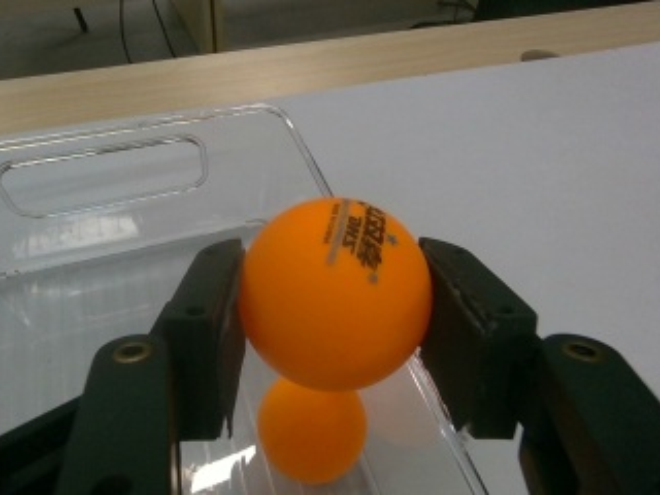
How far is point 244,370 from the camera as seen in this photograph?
0.202 metres

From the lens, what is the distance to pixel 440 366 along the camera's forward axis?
8.1 centimetres

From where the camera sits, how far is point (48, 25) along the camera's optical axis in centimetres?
151.9

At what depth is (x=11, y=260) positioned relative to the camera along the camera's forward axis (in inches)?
8.35

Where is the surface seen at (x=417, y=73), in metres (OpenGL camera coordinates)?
(0.077, 0.156, -0.409)

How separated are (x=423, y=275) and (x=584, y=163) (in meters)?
0.298

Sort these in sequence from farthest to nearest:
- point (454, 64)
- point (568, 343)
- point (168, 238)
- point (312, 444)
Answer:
point (454, 64)
point (168, 238)
point (312, 444)
point (568, 343)

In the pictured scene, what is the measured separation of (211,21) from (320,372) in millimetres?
1558

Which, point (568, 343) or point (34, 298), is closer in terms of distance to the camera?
point (568, 343)

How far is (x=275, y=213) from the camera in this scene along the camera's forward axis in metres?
0.258

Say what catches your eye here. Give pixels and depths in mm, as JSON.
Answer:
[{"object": "orange ping-pong ball", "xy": [335, 295], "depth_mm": 71}]

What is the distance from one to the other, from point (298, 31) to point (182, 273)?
67.69 inches

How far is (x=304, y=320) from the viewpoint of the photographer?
7.3cm

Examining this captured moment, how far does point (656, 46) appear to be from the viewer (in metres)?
0.442

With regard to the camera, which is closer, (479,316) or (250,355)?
(479,316)

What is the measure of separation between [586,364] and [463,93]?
32.9cm

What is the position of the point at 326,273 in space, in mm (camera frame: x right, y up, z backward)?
(-1, -4, -72)

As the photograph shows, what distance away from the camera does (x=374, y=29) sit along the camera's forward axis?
5.915ft
